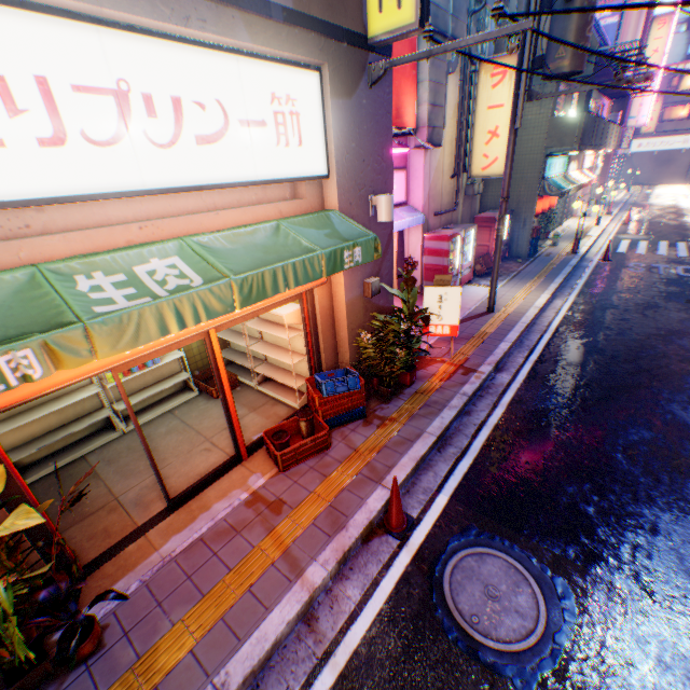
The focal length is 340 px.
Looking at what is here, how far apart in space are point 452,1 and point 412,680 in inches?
525

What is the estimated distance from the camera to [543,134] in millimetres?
13641

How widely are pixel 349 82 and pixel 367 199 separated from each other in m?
1.63

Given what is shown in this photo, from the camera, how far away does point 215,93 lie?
12.1 feet

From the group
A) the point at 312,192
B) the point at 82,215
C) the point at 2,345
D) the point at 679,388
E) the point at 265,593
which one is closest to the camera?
the point at 2,345

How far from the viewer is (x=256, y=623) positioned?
11.6ft

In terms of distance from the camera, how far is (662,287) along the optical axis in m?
11.9

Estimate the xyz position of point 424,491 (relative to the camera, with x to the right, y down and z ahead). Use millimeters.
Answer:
(1169, 2155, 5090)

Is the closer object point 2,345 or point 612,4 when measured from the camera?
point 2,345

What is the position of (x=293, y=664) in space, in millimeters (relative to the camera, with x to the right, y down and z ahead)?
(-503, 3138, 3387)

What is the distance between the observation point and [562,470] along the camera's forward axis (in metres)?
5.26

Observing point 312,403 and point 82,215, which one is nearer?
point 82,215

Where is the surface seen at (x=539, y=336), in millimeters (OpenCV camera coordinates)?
(5204, -216, 9227)

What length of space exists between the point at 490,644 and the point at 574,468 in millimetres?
2976

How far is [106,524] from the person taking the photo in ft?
15.5

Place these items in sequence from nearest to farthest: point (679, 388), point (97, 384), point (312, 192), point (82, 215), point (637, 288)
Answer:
point (82, 215)
point (312, 192)
point (97, 384)
point (679, 388)
point (637, 288)

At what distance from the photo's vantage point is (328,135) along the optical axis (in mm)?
5016

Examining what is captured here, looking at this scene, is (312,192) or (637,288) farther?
(637,288)

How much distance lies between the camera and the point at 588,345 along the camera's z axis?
28.3ft

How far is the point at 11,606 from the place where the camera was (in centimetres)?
269

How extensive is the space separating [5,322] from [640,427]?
8.50 m

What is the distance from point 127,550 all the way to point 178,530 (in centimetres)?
60

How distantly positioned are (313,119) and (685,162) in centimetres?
6031
